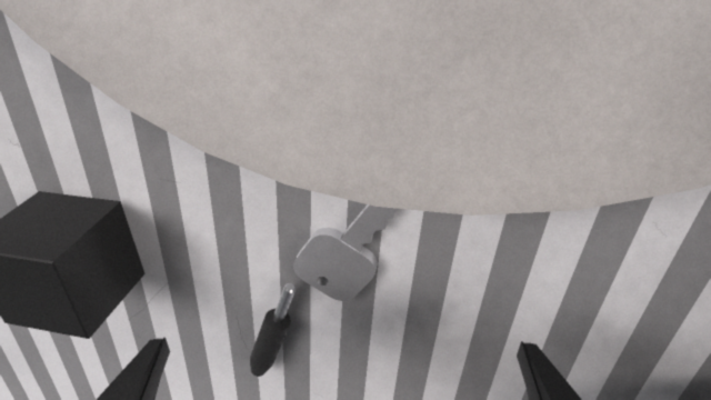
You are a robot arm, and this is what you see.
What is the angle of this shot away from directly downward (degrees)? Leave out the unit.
36
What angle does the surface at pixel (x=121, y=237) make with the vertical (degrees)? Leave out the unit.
0
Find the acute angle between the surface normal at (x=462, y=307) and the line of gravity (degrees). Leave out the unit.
0
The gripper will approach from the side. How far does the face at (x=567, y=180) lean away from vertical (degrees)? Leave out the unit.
76
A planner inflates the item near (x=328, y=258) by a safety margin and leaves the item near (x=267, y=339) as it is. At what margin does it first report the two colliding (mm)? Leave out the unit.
4
